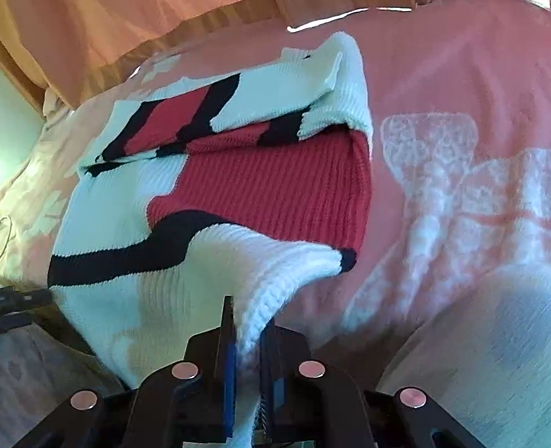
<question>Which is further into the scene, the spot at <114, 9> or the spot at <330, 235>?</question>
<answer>spot at <114, 9></answer>
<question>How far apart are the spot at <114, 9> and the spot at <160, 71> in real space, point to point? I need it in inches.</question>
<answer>8.0</answer>
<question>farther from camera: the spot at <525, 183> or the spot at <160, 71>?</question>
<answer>spot at <160, 71></answer>
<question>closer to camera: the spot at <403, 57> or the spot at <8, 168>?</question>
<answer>spot at <403, 57></answer>
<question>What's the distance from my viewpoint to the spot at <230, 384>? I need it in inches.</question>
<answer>3.0</answer>
